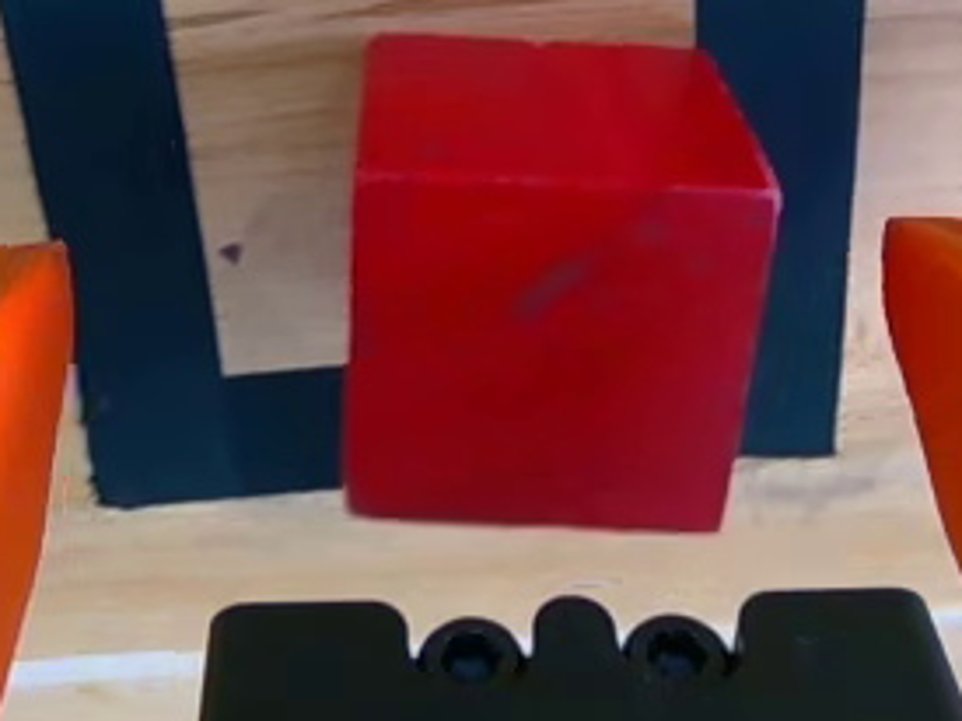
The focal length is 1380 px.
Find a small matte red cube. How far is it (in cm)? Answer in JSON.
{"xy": [564, 204], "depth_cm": 12.7}
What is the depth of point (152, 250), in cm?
17.6
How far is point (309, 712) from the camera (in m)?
0.074
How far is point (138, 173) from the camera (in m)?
0.172
